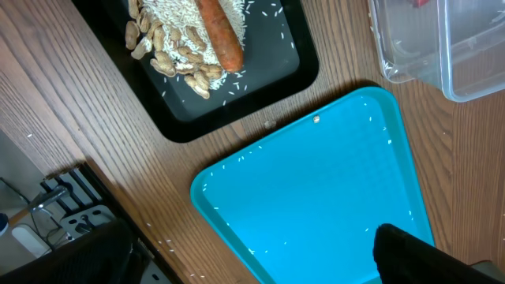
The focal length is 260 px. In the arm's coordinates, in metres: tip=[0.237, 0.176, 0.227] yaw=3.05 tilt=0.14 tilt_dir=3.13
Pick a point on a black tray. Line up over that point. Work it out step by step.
Black tray: at (281, 64)
Going straight down, the gripper lands at: (226, 87)
Offset right in the image ≈ 0.064 m
Offset up in the image ≈ 0.026 m
Image right, in the arm's axes = (cos(yaw), sin(yaw)) = (cos(3.05), sin(3.05)) = (-0.996, 0.091)
Image up, in the arm's axes = (-sin(yaw), cos(yaw)) = (-0.091, -0.996)
Move = offset right * image right + offset up * image up = 0.064 * (-0.996, 0.091) + 0.026 * (-0.091, -0.996) = (-0.066, -0.020) m
Target = tip + move = (0.237, 0.176) + (-0.066, -0.020) = (0.171, 0.156) m
Distance to move = sqrt((-0.066)^2 + (-0.020)^2) = 0.069 m
Lined up already (within 0.02 m)? 0.069 >= 0.02, so no
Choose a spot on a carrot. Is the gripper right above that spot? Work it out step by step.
Carrot: at (223, 39)
Going straight down, the gripper lands at: (226, 87)
Offset right in the image ≈ -0.002 m
Offset up in the image ≈ 0.056 m
Image right, in the arm's axes = (cos(yaw), sin(yaw)) = (cos(3.05), sin(3.05)) = (-0.996, 0.091)
Image up, in the arm's axes = (-sin(yaw), cos(yaw)) = (-0.091, -0.996)
Move = offset right * image right + offset up * image up = -0.002 * (-0.996, 0.091) + 0.056 * (-0.091, -0.996) = (-0.003, -0.056) m
Target = tip + move = (0.237, 0.176) + (-0.003, -0.056) = (0.234, 0.120) m
Distance to move = sqrt((-0.003)^2 + (-0.056)^2) = 0.056 m
Lined up (within 0.02 m)? 0.056 >= 0.02, so no
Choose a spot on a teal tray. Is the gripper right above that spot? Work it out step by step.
Teal tray: at (295, 199)
Going straight down, the gripper lands at: (226, 87)
Offset right in the image ≈ 0.097 m
Offset up in the image ≈ -0.175 m
Image right, in the arm's axes = (cos(yaw), sin(yaw)) = (cos(3.05), sin(3.05)) = (-0.996, 0.091)
Image up, in the arm's axes = (-sin(yaw), cos(yaw)) = (-0.091, -0.996)
Move = offset right * image right + offset up * image up = 0.097 * (-0.996, 0.091) + (-0.175) * (-0.091, -0.996) = (-0.081, 0.183) m
Target = tip + move = (0.237, 0.176) + (-0.081, 0.183) = (0.156, 0.359) m
Distance to move = sqrt((-0.081)^2 + 0.183^2) = 0.200 m
Lined up (within 0.02 m)? 0.200 >= 0.02, so no
